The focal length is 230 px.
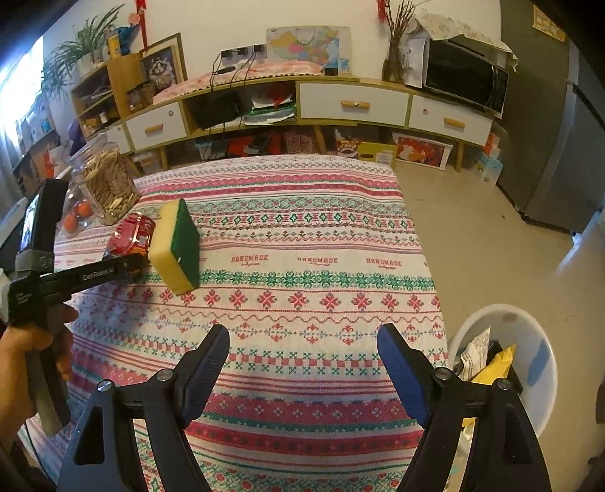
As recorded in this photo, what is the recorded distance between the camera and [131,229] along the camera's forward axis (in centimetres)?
23.0

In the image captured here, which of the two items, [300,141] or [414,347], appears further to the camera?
[300,141]

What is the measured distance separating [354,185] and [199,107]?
3.344 feet

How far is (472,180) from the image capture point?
0.96 m

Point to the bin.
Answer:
[545,363]

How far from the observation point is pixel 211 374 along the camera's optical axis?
0.09 meters

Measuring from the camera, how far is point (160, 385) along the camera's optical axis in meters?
0.06

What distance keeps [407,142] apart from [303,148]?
0.51 metres

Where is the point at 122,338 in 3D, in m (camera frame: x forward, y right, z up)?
(0.180, -0.189, -0.075)

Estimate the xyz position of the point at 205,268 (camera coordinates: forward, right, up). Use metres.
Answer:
(0.231, -0.104, -0.002)

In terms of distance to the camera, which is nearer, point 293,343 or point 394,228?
point 293,343

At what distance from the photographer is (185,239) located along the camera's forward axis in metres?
0.21

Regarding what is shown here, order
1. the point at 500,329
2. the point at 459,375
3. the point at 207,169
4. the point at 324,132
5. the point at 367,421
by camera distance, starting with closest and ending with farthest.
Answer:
1. the point at 367,421
2. the point at 459,375
3. the point at 500,329
4. the point at 207,169
5. the point at 324,132

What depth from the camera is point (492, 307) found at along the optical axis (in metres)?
0.20

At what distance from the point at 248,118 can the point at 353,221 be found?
875 mm

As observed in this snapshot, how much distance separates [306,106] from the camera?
81.1cm

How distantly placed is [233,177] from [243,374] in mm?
300

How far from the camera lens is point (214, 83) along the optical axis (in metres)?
0.72
